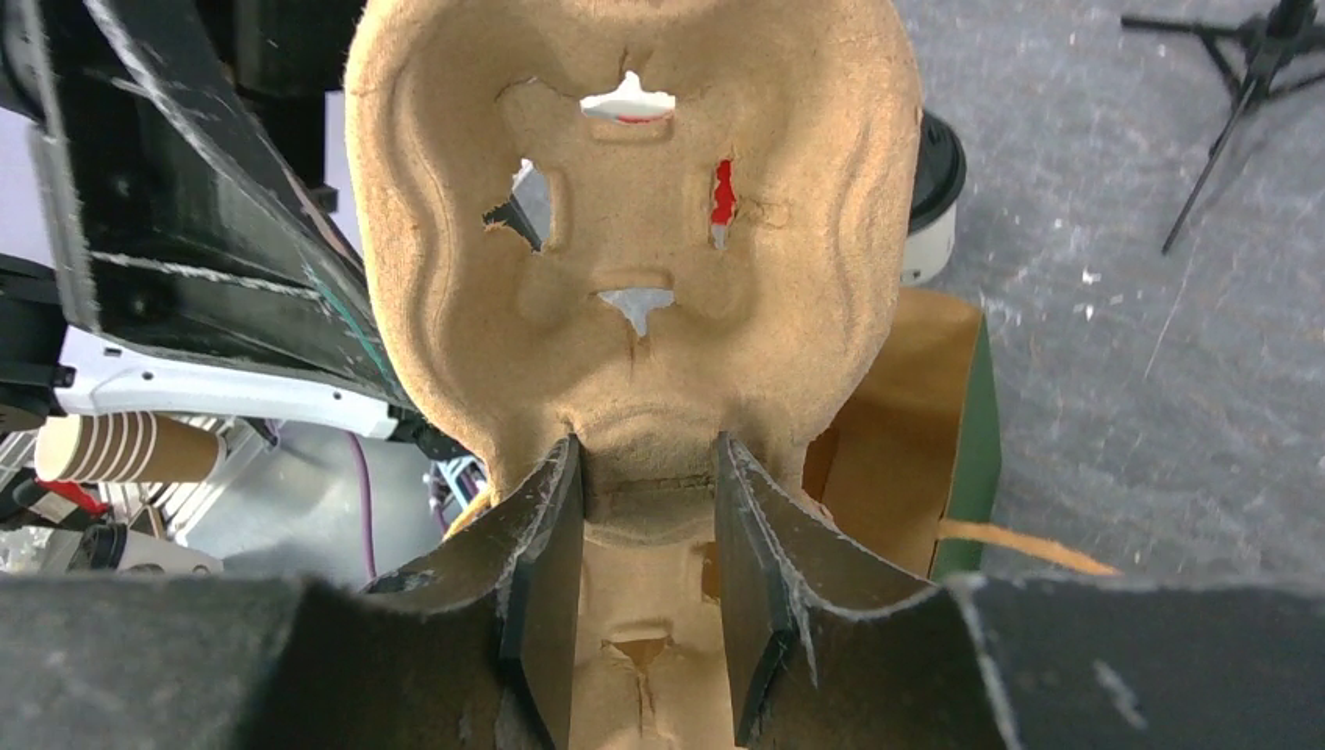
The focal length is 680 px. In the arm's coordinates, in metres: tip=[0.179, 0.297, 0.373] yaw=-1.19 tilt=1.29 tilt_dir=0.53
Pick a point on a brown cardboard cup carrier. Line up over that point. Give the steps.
Brown cardboard cup carrier: pixel (625, 203)
Going straight down, the gripper lands at: (652, 453)
Offset right in the picture ~ -0.002 m
Offset up in the picture ~ 0.059 m
Picture right, in the arm's axes = (cos(yaw), sin(yaw)) = (cos(-1.19), sin(-1.19)) = (0.372, -0.928)
Picture up, in the arm's axes = (-sin(yaw), cos(yaw)) = (0.928, 0.372)
Move = offset right * picture right + offset up * picture up = -0.002 * (0.372, -0.928) + 0.059 * (0.928, 0.372) = (0.054, 0.024) m
New position = tip + move = (0.179, 0.297) + (0.054, 0.024) = (0.233, 0.321) m
Distance to move = sqrt(0.054**2 + 0.024**2) = 0.059 m
Lined up before moving (within 0.02 m)? 0.059 >= 0.02, so no
